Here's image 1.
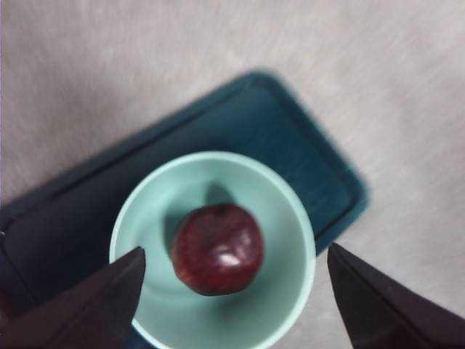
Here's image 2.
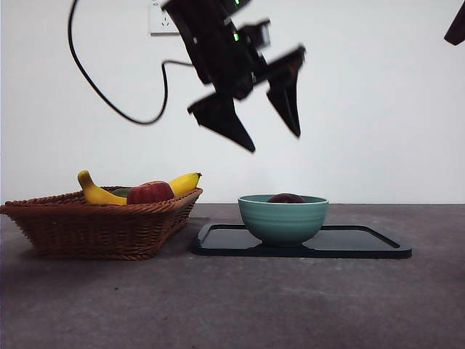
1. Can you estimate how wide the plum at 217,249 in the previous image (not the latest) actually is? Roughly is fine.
~6 centimeters
